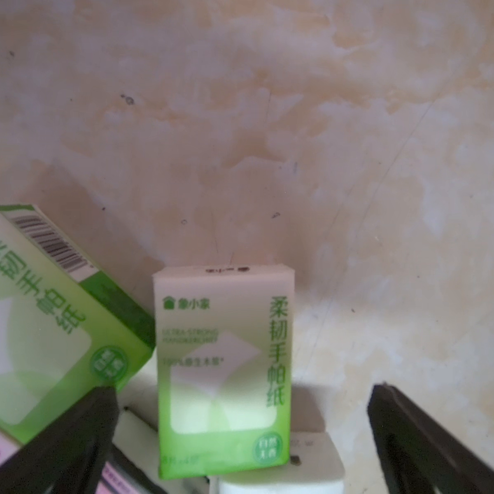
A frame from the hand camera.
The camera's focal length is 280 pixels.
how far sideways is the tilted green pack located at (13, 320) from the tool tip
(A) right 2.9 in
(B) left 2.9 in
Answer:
B
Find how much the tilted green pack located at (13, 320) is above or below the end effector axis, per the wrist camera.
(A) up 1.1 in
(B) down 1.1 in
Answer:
A
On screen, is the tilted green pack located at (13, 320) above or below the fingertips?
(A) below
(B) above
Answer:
B
